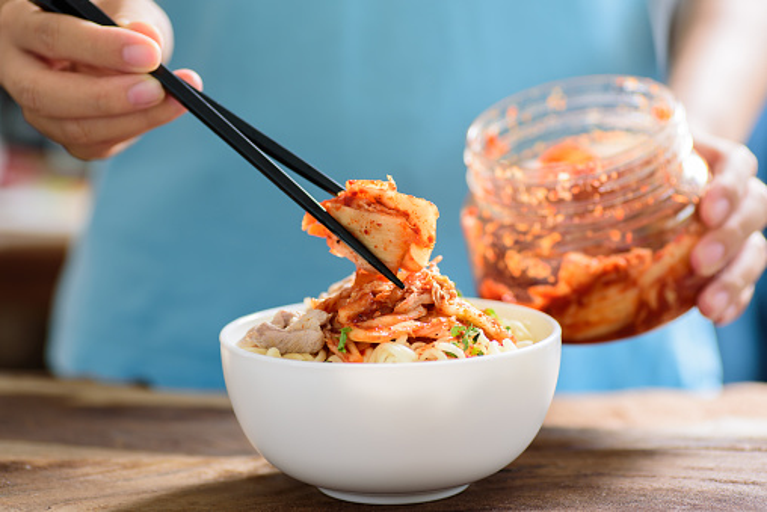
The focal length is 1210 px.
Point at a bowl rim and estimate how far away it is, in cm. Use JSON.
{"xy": [388, 367], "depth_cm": 40.6}
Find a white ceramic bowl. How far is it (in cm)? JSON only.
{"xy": [393, 414], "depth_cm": 41.0}
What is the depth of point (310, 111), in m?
0.67
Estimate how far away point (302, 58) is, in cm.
66.9
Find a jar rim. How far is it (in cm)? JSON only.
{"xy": [577, 86], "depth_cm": 61.1}
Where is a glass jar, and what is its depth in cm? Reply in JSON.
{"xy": [585, 206], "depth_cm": 50.4}
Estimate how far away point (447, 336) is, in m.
0.45
